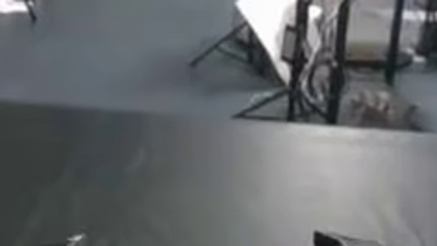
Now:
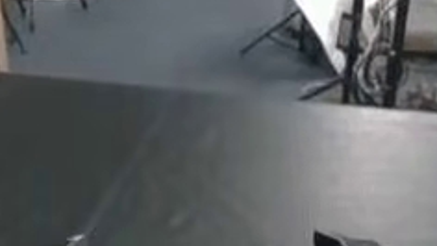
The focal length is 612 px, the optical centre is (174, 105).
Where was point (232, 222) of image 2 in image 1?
[153, 243]
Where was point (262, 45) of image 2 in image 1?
[210, 57]
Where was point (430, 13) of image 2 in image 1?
[372, 24]
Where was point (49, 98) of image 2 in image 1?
out of view
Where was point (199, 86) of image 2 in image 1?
[148, 98]
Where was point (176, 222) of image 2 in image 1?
[98, 244]
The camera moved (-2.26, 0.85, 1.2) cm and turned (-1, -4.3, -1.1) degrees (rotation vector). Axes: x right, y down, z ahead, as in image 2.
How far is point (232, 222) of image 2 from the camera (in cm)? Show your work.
In image 1: (153, 243)
Lens distortion: small
Without the rotation = (153, 243) rotated by (1, 4.3, 1.1) degrees = (196, 232)
Shift in x = 196 - 232 = -36 px
Pixels from centre = 196 - 174 = 22 px
Depth = (focal length * move right - pixels from centre * move ahead) / shift = (612 * (-2.26) - 22 * 1.2) / (-36) = (-1383.12 - 26.4) / (-36) = -1409.52 / (-36) = 39.2 cm
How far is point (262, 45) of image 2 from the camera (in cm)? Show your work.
In image 1: (210, 57)
Lens distortion: small
Without the rotation = (210, 57) rotated by (1, 4.3, 1.1) degrees = (257, 47)
Shift in x = 257 - 262 = -5 px, too small to triangulate
Depth by eye: about 361.4 cm
